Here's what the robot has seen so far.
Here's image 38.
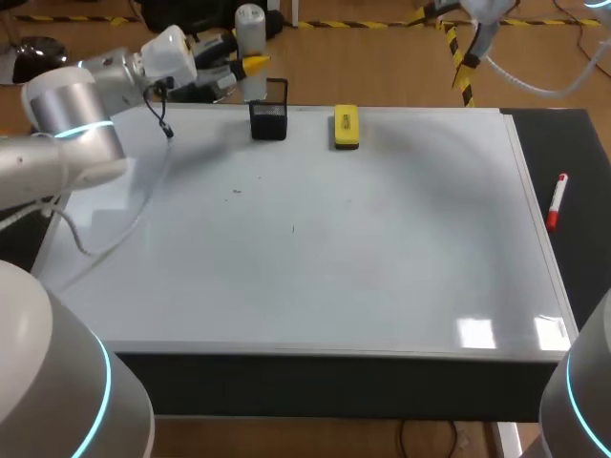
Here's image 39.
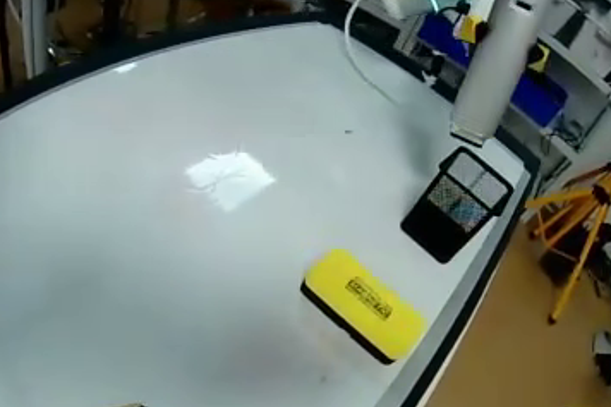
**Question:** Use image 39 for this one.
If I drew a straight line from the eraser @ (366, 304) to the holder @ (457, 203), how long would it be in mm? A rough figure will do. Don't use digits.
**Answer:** One hundred forty-eight millimetres

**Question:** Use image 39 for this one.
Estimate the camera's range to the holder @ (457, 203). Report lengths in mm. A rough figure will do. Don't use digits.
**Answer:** Three hundred sixty-four millimetres

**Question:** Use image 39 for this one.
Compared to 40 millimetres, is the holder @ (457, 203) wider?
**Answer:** Yes

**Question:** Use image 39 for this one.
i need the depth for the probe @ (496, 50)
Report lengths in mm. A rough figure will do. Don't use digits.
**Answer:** Two hundred sixty-nine millimetres

